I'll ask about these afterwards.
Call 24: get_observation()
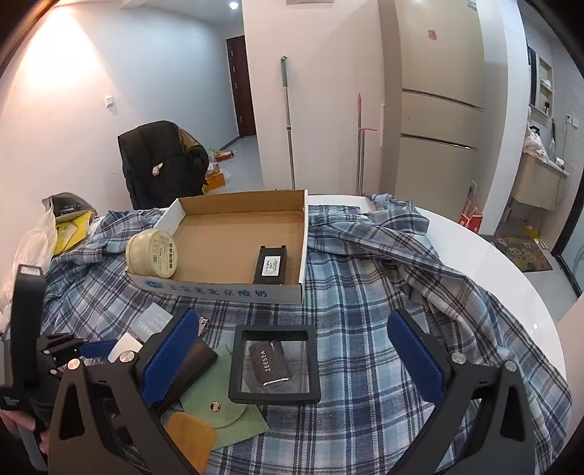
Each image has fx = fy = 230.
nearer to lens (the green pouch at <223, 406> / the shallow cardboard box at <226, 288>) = the green pouch
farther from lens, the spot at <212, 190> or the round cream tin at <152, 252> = the spot at <212, 190>
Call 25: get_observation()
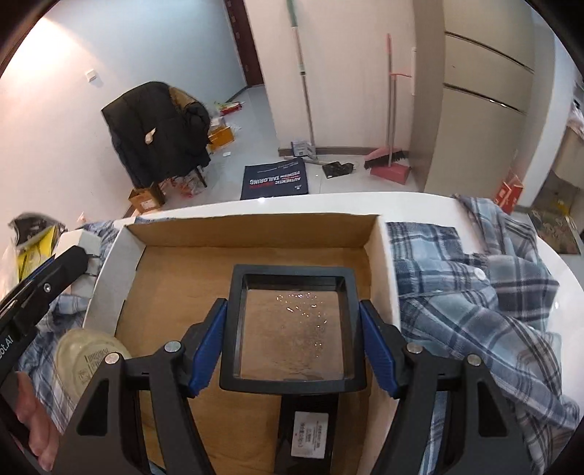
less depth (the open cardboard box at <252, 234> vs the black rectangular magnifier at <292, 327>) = the black rectangular magnifier
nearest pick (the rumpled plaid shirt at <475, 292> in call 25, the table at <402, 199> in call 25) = the rumpled plaid shirt
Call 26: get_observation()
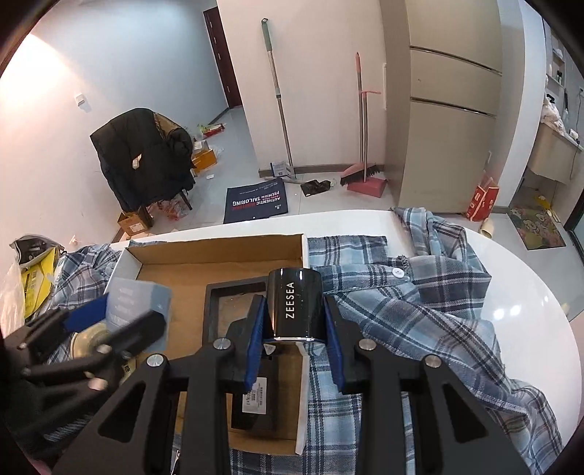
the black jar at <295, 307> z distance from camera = 10.7 centimetres
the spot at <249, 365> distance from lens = 7.3 centimetres
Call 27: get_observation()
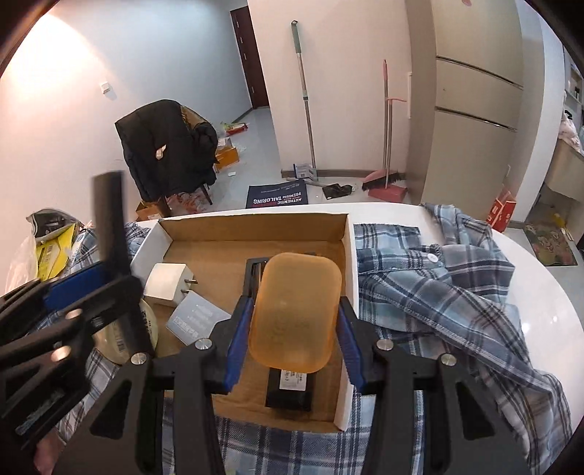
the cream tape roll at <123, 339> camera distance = 11.1 centimetres
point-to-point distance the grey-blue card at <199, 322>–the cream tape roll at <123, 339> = 7.7 centimetres
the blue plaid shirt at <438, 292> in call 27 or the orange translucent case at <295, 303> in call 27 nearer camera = the orange translucent case
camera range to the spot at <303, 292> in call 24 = 23.9 centimetres
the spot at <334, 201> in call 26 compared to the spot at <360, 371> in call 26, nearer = the spot at <360, 371> in call 26
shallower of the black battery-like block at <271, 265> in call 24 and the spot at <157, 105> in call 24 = the black battery-like block at <271, 265> in call 24
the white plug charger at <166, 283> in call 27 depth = 21.3 centimetres
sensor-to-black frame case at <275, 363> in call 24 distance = 16.7 centimetres
